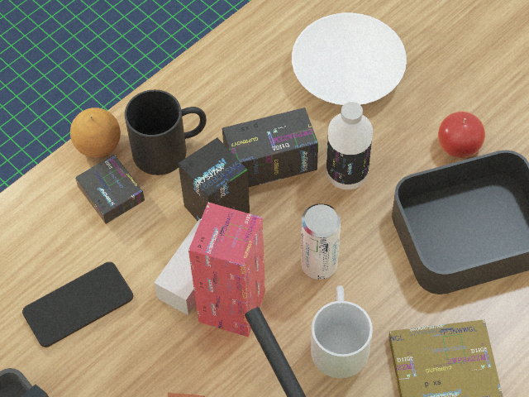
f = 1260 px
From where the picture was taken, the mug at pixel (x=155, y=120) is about 192cm away.
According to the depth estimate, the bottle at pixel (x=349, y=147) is 179cm from the camera.
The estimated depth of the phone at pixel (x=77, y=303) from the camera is 179cm.
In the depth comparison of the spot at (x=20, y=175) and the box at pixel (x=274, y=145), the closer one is the box at pixel (x=274, y=145).
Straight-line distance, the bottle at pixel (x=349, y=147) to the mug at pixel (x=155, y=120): 32cm.
